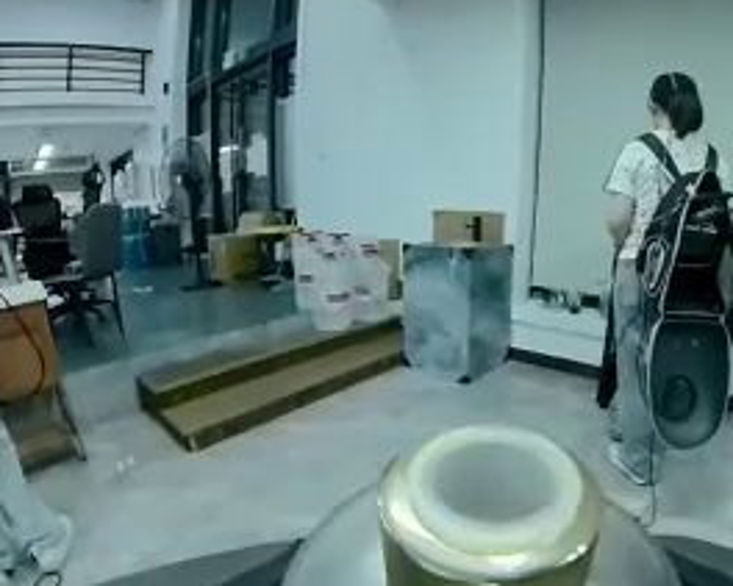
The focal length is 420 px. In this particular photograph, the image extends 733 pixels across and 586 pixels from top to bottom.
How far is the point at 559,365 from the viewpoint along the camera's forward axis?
2475 millimetres

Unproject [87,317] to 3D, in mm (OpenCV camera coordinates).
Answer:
(-2136, 155, 3085)

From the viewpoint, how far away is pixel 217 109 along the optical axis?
18.969ft

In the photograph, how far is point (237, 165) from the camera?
555.6 cm

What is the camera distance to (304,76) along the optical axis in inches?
153.78

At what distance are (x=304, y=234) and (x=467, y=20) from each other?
1.90 meters

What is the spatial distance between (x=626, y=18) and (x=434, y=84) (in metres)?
1.36

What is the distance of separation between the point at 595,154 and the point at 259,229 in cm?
308.4

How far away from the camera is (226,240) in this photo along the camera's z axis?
428.8 centimetres

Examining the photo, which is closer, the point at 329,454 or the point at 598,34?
the point at 329,454

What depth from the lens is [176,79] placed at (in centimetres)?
638.1

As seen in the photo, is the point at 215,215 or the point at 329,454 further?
the point at 215,215

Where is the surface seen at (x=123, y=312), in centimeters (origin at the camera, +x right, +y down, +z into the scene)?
(-195.1, 12.8, 330.9)

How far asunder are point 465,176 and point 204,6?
5.76 m

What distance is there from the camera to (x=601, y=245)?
2363mm

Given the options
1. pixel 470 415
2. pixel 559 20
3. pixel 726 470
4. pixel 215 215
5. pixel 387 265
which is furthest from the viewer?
pixel 215 215

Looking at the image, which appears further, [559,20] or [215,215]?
[215,215]

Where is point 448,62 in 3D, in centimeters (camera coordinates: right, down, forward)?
(51.1, -163.4, 276.0)

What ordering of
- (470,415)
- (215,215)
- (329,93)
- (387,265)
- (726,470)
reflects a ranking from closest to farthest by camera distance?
(726,470)
(470,415)
(387,265)
(329,93)
(215,215)

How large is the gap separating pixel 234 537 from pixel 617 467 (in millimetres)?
1506

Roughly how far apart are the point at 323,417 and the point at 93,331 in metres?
1.84

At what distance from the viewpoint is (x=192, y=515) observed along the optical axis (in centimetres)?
144.0

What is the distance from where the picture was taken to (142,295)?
155.22 inches
